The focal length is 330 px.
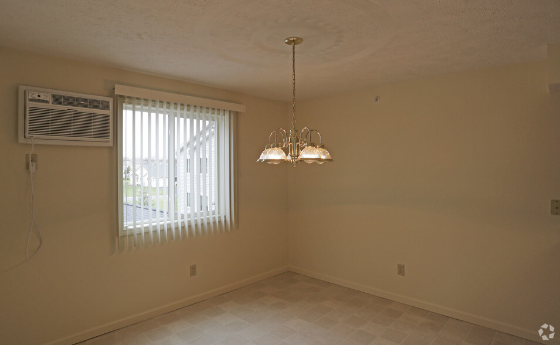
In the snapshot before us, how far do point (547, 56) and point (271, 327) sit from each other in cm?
333

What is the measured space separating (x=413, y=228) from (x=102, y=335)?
3.27 m

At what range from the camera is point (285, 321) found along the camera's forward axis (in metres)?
3.23

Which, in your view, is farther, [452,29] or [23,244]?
[23,244]

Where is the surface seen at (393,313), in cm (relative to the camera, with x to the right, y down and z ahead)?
(118, 147, 339)

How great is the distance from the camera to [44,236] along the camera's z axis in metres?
2.71

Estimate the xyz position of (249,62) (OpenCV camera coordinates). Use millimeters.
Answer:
(-276, -996, 2945)

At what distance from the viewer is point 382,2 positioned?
187 cm

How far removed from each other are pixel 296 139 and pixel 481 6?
1.35 metres

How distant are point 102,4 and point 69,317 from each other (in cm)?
254

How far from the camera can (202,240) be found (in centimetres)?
381

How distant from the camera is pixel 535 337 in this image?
2844 millimetres

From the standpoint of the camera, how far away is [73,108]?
282 cm

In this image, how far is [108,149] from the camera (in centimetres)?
308

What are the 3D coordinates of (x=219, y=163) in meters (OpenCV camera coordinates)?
(-0.74, -0.11, 3.96)

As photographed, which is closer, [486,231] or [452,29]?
[452,29]

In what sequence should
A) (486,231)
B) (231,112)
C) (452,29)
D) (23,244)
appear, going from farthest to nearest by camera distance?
(231,112)
(486,231)
(23,244)
(452,29)

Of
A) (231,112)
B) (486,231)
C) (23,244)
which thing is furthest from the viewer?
(231,112)

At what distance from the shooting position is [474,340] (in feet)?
9.39

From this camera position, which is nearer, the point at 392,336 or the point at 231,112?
the point at 392,336

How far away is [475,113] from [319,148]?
1.88 meters

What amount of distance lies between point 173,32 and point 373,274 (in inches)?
131

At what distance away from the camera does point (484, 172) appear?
10.3 feet
